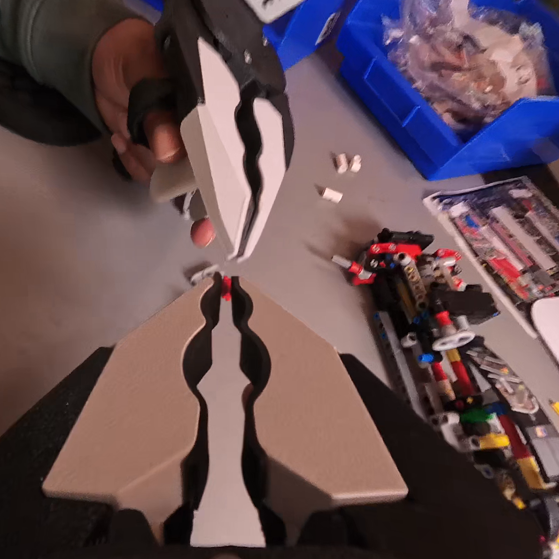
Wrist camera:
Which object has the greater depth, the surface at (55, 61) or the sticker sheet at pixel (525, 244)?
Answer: the sticker sheet at pixel (525, 244)
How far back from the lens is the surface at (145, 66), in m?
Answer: 0.207 m
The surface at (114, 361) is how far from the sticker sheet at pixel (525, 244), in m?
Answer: 0.461 m
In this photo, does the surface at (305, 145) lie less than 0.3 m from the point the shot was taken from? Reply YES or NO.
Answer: NO
